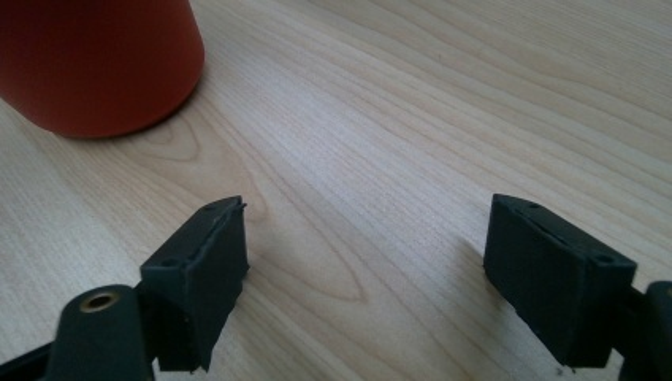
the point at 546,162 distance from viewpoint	12.4 centimetres
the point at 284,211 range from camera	11.4 centimetres
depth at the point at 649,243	10.8 centimetres
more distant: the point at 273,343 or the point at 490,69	the point at 490,69
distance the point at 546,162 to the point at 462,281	5.7 centimetres
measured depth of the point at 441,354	9.2 centimetres
